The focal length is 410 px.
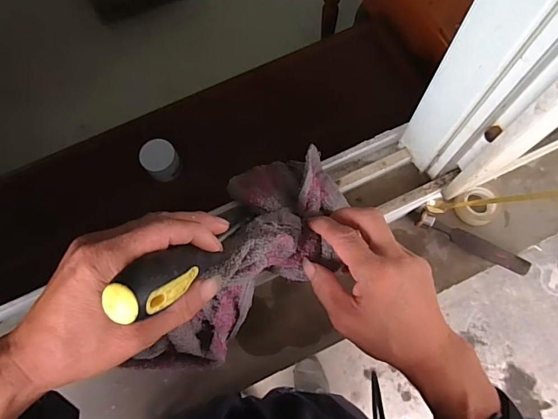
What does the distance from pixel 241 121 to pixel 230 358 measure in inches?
22.54

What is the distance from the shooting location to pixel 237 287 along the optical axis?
0.35 meters

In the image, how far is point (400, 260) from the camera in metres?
0.33

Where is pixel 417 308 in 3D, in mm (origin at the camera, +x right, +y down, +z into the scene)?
(108, 77, 323)

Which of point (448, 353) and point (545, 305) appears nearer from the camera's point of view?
point (448, 353)

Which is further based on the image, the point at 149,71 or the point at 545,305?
the point at 149,71

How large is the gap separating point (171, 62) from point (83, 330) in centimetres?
166.0

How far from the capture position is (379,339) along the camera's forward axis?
1.052 ft

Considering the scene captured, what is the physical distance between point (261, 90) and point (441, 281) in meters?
0.59

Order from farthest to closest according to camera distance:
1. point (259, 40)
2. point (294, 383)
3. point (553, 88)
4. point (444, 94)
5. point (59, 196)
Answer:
1. point (259, 40)
2. point (294, 383)
3. point (59, 196)
4. point (444, 94)
5. point (553, 88)

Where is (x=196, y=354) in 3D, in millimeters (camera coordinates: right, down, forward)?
(-73, 128, 367)

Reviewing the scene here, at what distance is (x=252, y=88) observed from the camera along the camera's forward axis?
2.876 ft

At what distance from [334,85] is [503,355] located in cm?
97.3

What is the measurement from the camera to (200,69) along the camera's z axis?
1738 millimetres

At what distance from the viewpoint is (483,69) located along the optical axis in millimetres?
268

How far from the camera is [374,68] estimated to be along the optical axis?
88.4cm

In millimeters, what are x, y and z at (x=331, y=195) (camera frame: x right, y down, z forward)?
(51, -14, 401)

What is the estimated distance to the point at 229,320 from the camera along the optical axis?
1.166 feet

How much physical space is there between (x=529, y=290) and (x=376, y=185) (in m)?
1.11

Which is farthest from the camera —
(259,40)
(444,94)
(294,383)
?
(259,40)

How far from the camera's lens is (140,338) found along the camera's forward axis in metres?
0.26

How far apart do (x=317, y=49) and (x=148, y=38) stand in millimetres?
1090
